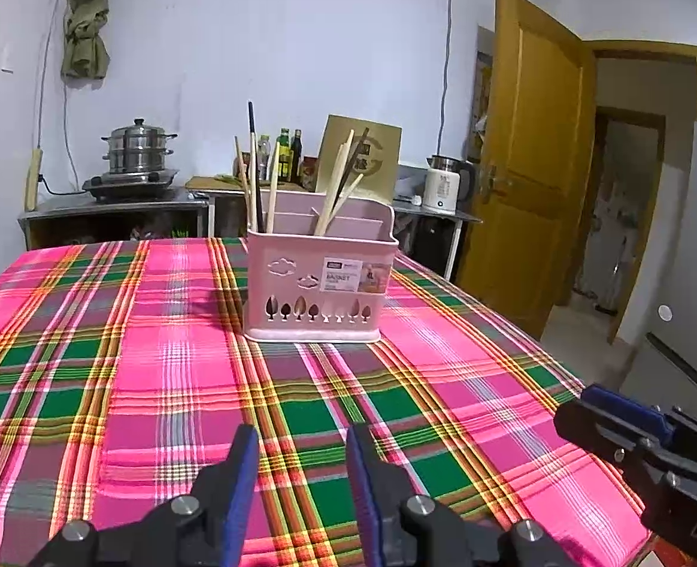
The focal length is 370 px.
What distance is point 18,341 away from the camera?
0.883 ft

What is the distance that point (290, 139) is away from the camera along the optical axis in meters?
1.606

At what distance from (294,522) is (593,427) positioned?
16.6 cm

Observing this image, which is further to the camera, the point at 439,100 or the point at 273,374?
the point at 439,100

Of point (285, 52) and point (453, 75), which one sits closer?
point (285, 52)

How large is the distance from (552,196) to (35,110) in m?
2.397

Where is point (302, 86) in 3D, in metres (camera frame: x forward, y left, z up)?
(1.564, 0.186, 0.942)

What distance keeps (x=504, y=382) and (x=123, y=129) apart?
1432mm

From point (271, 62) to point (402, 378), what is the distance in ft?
5.429

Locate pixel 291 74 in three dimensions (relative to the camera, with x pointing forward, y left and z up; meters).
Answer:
(1.528, 0.228, 1.000)

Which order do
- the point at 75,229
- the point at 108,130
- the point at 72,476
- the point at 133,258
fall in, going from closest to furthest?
the point at 72,476 → the point at 133,258 → the point at 75,229 → the point at 108,130

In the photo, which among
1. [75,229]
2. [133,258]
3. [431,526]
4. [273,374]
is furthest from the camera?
[75,229]

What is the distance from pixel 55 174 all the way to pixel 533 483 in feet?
5.813

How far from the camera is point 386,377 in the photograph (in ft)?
1.088

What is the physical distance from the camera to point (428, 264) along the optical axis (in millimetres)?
1807

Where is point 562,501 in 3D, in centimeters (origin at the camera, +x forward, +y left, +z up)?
(21.1, -17.2, -15.4)

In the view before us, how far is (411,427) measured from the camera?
27.2 cm

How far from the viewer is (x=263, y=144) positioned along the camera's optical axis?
159.3 cm

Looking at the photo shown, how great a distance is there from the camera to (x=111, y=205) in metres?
1.056

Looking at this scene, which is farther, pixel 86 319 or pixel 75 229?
pixel 75 229

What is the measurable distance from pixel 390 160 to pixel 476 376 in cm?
113.7

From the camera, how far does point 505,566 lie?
0.057 m

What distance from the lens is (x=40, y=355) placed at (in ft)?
0.847
